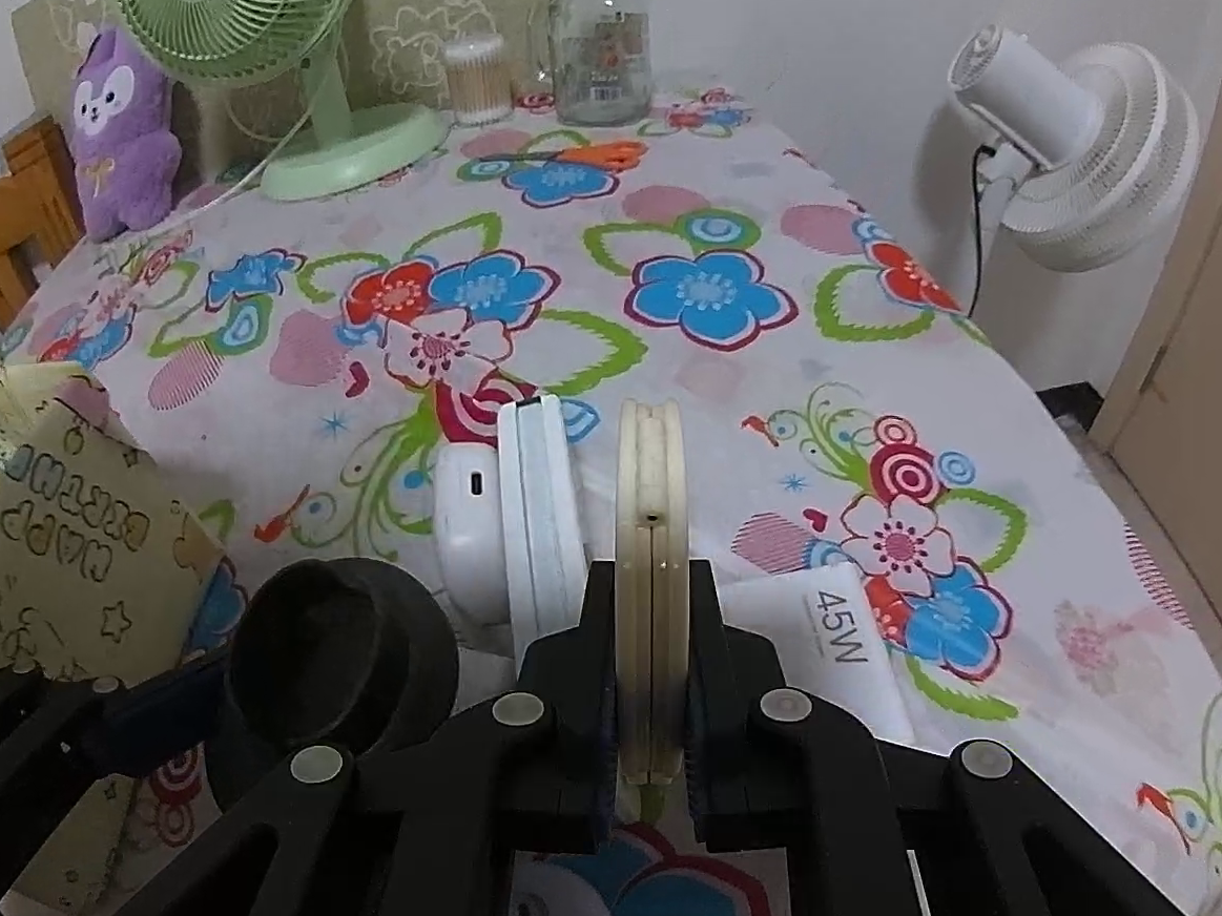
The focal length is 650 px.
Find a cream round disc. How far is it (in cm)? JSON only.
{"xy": [648, 529], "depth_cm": 9.0}
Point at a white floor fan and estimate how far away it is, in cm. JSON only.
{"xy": [1082, 151], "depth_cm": 50.7}
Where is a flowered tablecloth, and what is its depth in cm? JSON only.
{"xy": [704, 288], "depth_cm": 31.1}
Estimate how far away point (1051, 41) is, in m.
0.609
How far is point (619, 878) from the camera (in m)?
0.133
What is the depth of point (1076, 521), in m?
0.201
